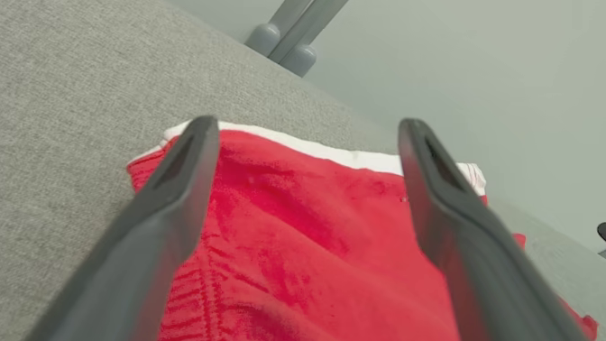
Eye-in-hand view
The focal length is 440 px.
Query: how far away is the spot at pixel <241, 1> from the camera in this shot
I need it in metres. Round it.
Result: 0.59 metres.
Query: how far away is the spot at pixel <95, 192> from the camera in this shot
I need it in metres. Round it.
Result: 0.18 metres.
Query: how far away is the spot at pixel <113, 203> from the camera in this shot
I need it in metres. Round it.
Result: 0.18 metres.
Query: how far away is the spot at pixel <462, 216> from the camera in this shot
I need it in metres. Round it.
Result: 0.08 metres.
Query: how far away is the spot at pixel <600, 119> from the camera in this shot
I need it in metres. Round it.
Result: 0.77 metres.
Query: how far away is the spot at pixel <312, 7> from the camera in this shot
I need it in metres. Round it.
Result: 0.60 metres.
